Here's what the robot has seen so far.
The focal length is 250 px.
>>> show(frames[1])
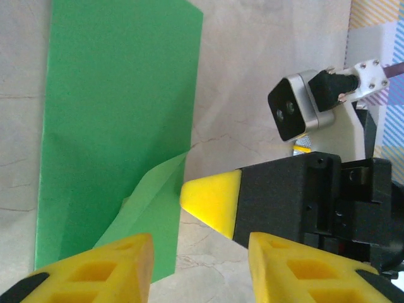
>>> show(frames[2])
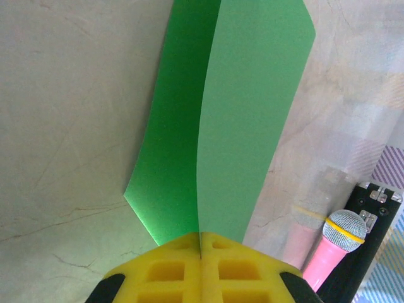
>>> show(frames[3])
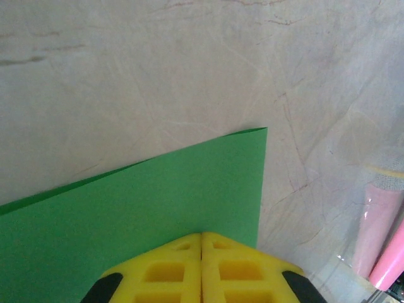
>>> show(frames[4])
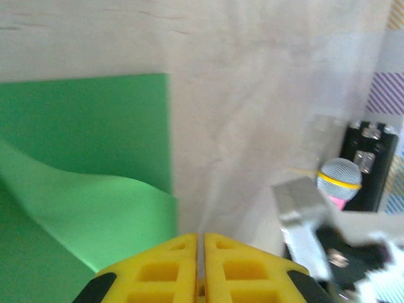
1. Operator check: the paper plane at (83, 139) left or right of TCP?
left
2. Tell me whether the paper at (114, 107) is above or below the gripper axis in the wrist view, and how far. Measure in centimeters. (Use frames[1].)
3.4cm up
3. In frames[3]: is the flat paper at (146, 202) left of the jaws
yep
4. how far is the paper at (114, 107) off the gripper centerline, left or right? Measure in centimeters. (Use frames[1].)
4.8cm left
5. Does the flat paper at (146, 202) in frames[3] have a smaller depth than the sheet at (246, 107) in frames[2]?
yep
